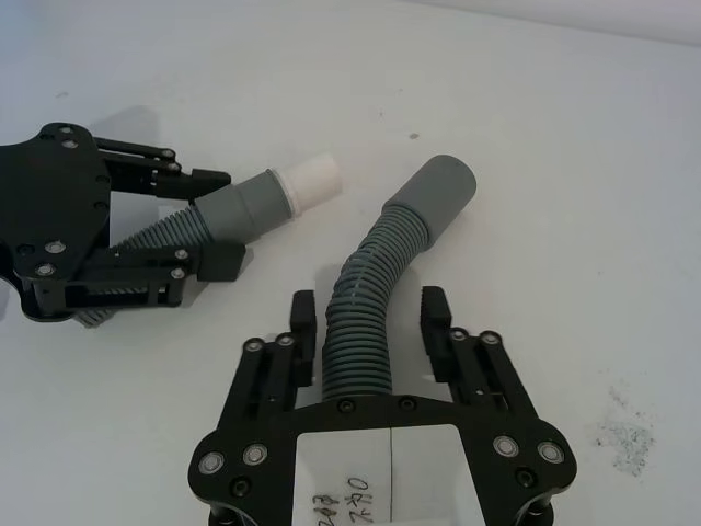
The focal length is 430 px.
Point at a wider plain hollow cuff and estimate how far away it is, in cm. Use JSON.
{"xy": [438, 190], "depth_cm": 17.1}
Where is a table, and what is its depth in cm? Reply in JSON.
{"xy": [619, 439], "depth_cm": 14.4}
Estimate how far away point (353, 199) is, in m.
0.210
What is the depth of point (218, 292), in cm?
18.6
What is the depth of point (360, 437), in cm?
10.6
